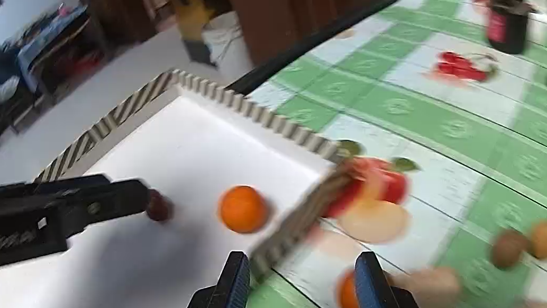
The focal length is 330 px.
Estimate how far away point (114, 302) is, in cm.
19.1
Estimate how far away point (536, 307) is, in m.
0.118
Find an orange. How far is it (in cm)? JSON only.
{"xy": [242, 210], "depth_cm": 20.2}
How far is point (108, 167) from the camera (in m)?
0.281
